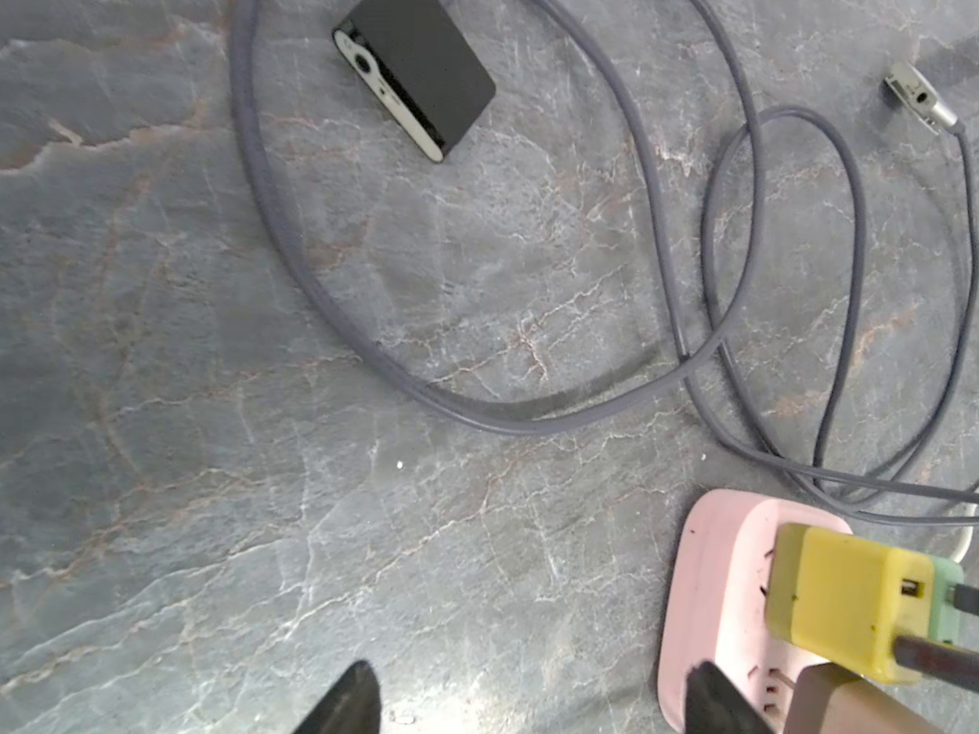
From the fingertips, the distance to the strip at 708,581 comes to 13.4 centimeters.
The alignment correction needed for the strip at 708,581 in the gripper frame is 6.9 centimeters to the right and 7.2 centimeters down.
